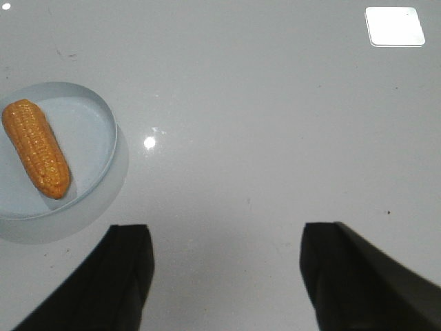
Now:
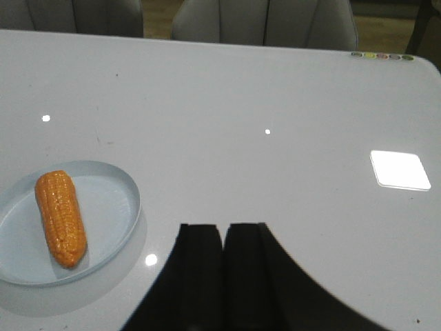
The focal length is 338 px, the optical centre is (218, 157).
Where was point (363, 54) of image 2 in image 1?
out of view
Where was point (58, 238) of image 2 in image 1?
[39, 174]
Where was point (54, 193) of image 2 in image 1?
[22, 127]
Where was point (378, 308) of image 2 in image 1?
[352, 202]
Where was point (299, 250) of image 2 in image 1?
[279, 155]
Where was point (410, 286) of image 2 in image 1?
[384, 179]
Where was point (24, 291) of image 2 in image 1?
[21, 223]
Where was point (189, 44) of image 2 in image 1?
out of view
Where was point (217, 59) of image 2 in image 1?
out of view
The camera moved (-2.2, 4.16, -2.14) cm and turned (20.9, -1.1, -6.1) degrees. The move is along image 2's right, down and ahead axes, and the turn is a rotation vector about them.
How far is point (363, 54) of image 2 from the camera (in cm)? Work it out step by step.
Same point in image 1: out of view, so can't triangulate
Depth ≈ 79.0 cm
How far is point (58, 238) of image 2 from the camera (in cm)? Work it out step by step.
Same point in image 1: (39, 174)
Lens distortion: small
Without the rotation = (39, 174) rotated by (-20.9, 1.1, 6.1) degrees = (26, 284)
Parallax in y = 284 − 238 = 46 px
Pixels from centre = 284 − 157 = 127 px
Depth = (focal length × move down − pixels from centre × move ahead) / parallax = (338 × 4.16 − 127 × (-2.14)) / 46 = (1406.08 − (-271.78)) / 46 = 1677.86 / 46 = 36.5 cm
